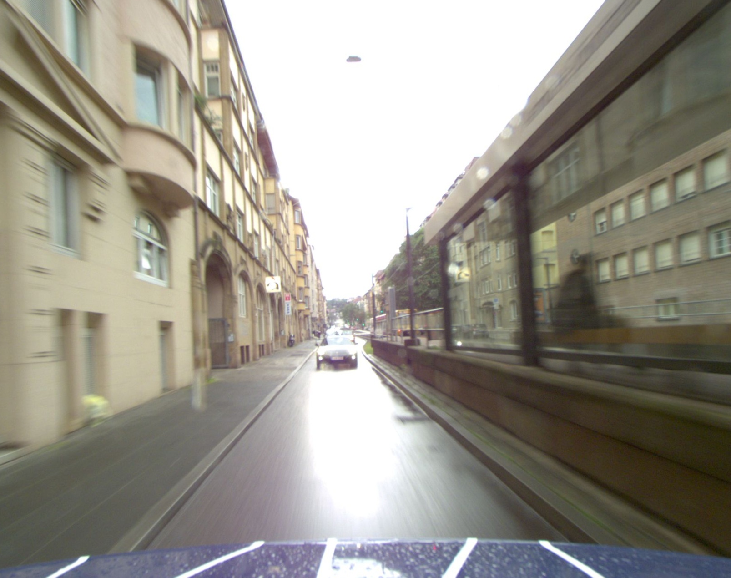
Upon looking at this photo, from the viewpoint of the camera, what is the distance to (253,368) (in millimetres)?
17878

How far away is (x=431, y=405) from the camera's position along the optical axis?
26.2 feet

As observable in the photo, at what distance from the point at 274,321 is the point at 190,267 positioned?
18136 millimetres

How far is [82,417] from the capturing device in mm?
6337

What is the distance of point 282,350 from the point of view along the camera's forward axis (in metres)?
30.3

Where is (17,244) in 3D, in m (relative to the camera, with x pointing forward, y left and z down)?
(5.20, 4.61, -0.59)

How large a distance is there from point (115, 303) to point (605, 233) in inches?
1221

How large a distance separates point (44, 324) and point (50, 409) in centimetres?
121

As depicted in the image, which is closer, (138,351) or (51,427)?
(51,427)

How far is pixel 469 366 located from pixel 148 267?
7.87m

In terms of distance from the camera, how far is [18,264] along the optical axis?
17.0ft

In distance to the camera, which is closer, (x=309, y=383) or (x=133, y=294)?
(x=133, y=294)

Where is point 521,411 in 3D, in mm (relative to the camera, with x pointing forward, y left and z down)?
(4490, -1663, 1326)

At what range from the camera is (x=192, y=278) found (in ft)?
39.9

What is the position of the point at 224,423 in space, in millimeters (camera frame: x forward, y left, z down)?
(7096, 2565, 2426)

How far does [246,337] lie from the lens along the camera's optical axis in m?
19.3

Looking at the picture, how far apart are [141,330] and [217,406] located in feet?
7.78

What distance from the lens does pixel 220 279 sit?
17.1 metres

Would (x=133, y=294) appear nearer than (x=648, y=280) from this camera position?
Yes

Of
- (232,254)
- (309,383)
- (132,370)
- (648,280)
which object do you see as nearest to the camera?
(132,370)

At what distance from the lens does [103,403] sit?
710 centimetres

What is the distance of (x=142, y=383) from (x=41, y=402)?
11.2ft

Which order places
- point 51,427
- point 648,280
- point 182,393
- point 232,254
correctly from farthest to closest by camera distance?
point 648,280
point 232,254
point 182,393
point 51,427
